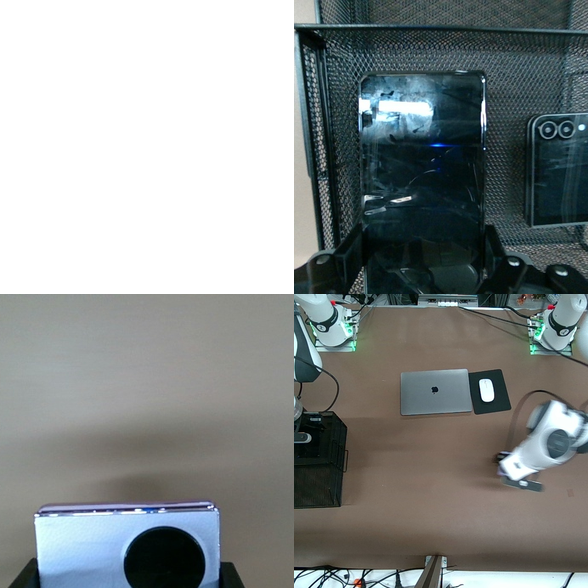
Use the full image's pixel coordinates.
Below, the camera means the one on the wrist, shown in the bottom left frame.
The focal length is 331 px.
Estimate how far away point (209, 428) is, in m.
0.26
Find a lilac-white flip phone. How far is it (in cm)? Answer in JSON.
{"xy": [128, 571], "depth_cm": 14.0}
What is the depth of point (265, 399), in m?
0.26
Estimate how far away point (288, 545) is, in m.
0.28
